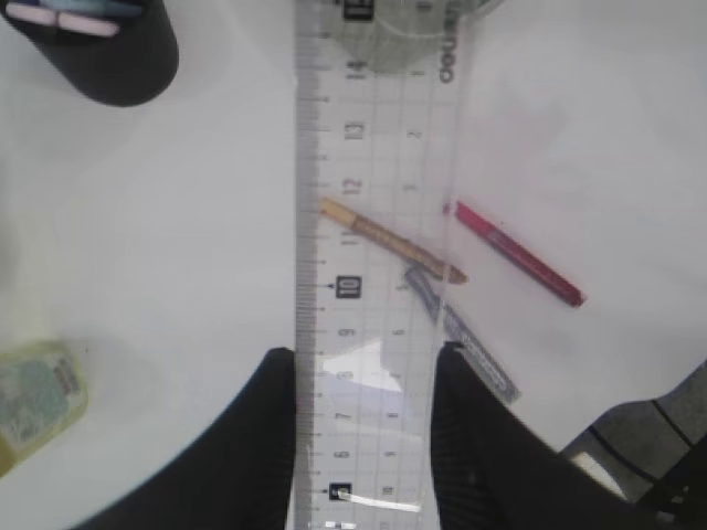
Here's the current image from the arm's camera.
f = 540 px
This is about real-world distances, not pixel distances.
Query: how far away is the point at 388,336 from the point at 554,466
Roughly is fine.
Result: ~5 cm
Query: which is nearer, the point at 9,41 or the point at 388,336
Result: The point at 388,336
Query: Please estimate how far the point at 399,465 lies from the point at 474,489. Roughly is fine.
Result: ~6 cm
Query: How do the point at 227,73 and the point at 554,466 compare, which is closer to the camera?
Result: The point at 554,466
